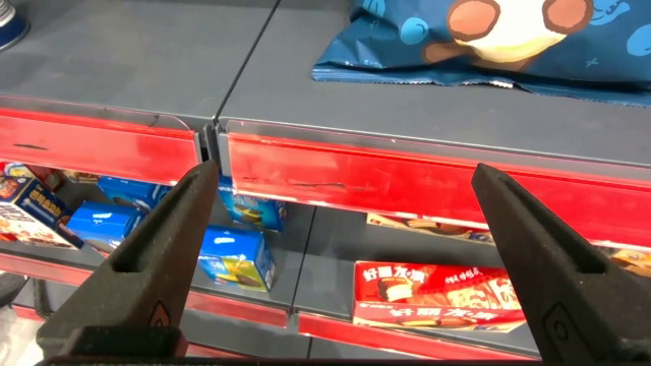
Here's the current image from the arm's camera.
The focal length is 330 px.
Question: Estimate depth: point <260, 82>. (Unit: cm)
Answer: about 22.0 cm

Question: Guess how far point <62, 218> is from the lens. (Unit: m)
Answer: about 0.567 m

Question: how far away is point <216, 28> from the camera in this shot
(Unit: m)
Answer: about 0.259 m

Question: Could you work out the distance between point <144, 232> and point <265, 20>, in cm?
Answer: about 22.7 cm

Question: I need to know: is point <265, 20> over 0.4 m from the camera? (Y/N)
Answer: N

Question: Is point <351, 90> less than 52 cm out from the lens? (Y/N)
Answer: Y

